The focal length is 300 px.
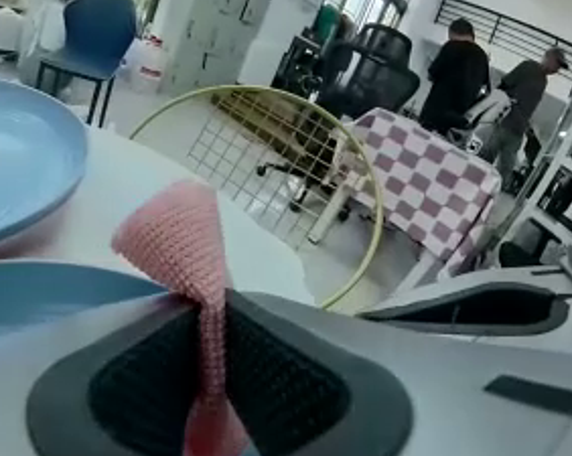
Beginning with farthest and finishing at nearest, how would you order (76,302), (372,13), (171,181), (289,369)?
1. (372,13)
2. (171,181)
3. (76,302)
4. (289,369)

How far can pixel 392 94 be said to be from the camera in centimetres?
150.0

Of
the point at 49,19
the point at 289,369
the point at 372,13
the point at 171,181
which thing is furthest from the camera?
the point at 372,13

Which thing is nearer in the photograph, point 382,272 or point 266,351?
point 266,351

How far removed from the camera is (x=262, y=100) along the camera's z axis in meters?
2.985

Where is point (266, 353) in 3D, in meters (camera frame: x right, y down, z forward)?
(-0.005, 0.039, 0.098)

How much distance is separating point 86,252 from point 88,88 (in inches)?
92.16

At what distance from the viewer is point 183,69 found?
2423mm

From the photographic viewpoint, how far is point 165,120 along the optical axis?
6.801 feet

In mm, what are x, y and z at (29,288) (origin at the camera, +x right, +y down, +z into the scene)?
(-135, 43, 135)

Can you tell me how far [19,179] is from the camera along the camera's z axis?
18.3cm

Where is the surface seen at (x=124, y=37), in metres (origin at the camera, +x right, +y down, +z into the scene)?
(-0.848, -1.011, 1.274)

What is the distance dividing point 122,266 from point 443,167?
4.326ft

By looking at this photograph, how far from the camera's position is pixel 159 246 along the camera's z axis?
0.090 m

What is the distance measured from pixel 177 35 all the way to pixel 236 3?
0.674 m

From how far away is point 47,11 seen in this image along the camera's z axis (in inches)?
43.34

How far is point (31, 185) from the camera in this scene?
18.4 cm

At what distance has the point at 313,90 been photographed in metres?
1.906

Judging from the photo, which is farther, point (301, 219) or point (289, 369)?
point (301, 219)

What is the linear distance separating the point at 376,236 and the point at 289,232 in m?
1.156

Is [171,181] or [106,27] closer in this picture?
[171,181]

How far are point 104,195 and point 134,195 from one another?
29 millimetres

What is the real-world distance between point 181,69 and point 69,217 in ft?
8.972
